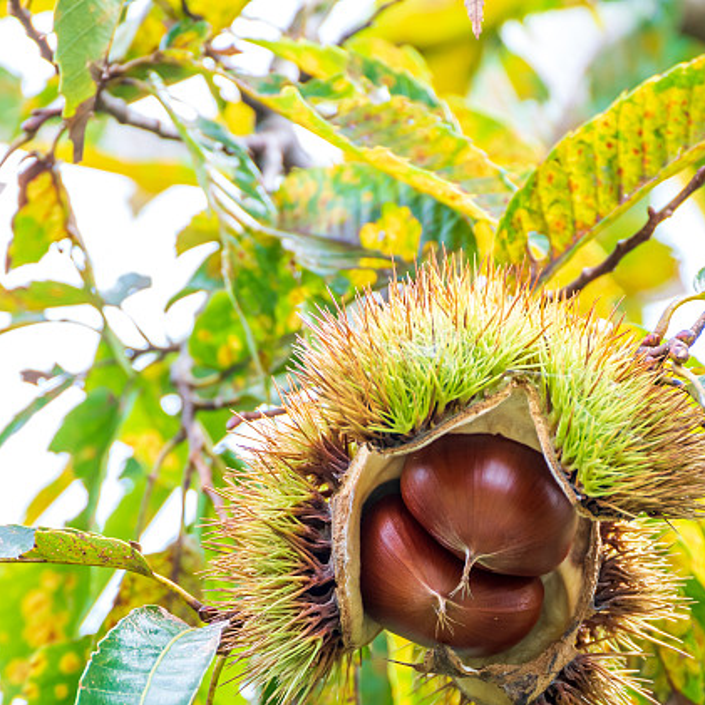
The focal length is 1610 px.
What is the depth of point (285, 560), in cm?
28.6
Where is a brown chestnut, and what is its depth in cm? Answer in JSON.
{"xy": [436, 590], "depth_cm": 27.7}
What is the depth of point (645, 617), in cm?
28.6
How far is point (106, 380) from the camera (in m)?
0.399
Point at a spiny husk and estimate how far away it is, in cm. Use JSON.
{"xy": [417, 394], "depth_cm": 27.7}
